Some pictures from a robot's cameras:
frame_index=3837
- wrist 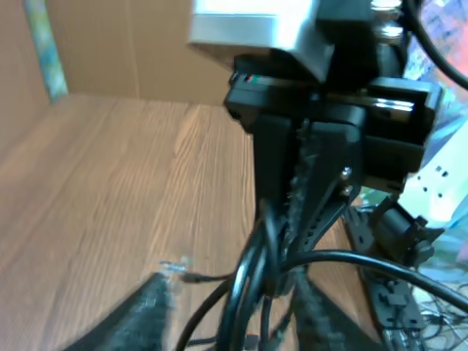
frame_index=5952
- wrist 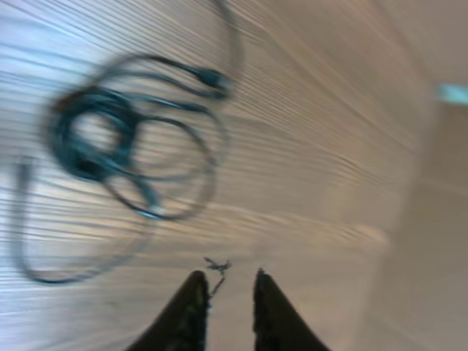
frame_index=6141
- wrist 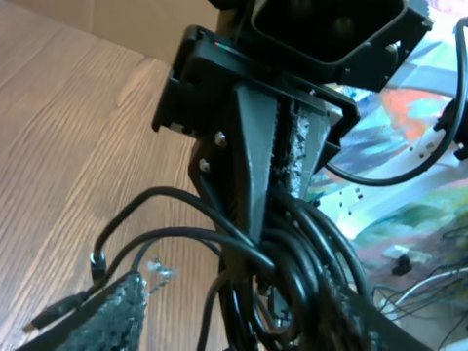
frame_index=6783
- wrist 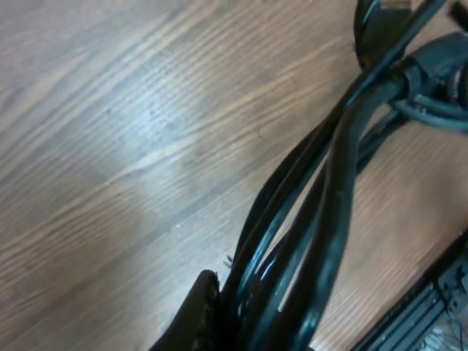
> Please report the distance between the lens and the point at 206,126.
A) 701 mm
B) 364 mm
B)
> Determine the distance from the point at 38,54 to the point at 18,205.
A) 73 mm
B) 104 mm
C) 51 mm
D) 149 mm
D)
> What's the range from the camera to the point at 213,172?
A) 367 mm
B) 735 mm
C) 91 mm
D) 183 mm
A)
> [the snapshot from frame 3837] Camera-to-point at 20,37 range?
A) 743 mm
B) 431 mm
A)
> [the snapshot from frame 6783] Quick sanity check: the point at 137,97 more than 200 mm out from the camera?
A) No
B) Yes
B)
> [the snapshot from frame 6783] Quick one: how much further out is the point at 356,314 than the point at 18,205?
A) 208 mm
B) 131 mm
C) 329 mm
B)
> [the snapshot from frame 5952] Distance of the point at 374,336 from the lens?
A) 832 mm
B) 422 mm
A)
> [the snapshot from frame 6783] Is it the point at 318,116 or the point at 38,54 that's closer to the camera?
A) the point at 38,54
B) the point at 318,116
A)
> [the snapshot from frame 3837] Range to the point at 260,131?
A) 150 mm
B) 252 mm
A)
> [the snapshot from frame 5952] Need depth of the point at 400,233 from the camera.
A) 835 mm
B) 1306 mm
A)
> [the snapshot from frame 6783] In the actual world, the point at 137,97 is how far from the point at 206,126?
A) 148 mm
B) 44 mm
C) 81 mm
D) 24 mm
C)
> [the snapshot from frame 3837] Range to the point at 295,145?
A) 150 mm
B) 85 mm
A)
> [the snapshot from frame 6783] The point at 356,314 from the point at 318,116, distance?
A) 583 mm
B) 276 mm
B)
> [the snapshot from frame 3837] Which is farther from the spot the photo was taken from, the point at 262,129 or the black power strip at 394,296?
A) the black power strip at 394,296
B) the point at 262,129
A)
